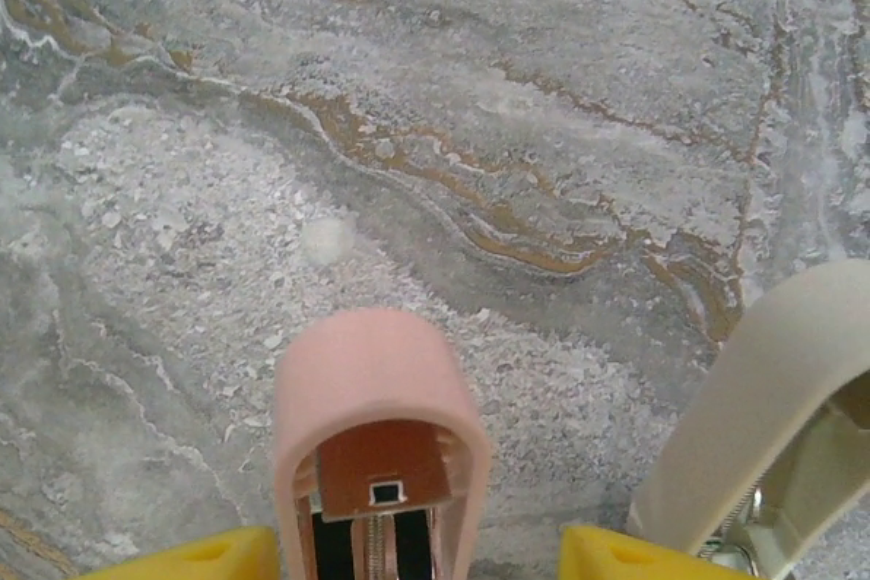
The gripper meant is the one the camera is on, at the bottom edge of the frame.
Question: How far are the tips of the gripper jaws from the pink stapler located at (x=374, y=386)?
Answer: About 5.1 centimeters

